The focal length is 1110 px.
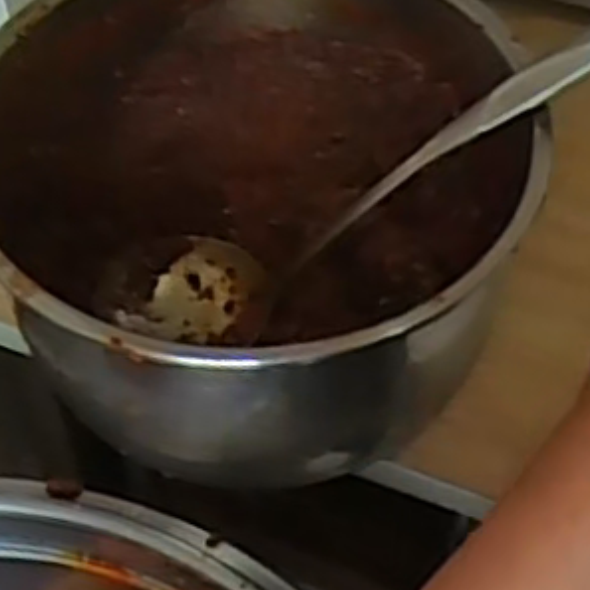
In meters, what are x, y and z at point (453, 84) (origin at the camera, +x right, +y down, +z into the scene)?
(0.087, -0.115, 0.607)

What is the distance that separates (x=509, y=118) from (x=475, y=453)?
0.17 metres

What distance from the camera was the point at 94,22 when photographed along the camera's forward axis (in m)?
0.61

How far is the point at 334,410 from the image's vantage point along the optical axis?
1.710ft

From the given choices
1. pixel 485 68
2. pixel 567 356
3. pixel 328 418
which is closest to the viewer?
pixel 328 418

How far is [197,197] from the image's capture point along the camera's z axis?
0.66 m

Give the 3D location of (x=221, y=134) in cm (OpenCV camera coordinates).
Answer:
(-4.4, -9.7, 67.3)

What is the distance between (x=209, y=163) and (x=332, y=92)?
0.280 feet

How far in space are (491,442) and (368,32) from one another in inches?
9.66

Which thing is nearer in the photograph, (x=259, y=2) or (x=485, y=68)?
(x=485, y=68)

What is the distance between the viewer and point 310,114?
0.67 metres

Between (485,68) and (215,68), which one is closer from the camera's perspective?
(485,68)

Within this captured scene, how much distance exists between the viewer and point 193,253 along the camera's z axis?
2.128 feet

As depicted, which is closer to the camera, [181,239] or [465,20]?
[465,20]

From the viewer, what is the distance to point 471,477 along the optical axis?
22.82 inches

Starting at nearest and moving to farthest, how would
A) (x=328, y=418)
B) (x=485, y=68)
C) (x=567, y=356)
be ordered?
(x=328, y=418), (x=485, y=68), (x=567, y=356)

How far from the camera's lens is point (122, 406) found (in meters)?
0.51

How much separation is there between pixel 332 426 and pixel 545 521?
0.647 feet

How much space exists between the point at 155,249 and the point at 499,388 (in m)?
0.21

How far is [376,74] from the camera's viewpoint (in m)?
0.65

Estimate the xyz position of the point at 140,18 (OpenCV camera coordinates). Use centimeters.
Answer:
(-8.8, -15.7, 63.3)

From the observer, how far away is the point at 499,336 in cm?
62.9
